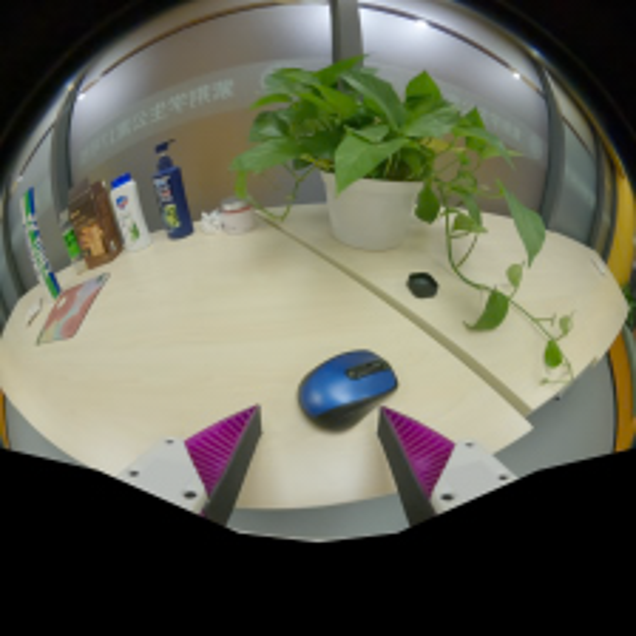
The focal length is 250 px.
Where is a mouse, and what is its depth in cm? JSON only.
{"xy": [344, 387], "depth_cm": 19.5}
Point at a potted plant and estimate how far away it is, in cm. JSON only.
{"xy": [342, 120], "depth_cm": 26.4}
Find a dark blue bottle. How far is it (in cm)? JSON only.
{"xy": [168, 183], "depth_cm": 39.1}
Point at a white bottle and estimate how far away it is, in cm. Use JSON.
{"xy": [134, 228], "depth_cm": 43.7}
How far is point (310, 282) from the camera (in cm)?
35.2
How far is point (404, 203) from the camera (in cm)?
34.4
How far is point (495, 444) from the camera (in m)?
0.17
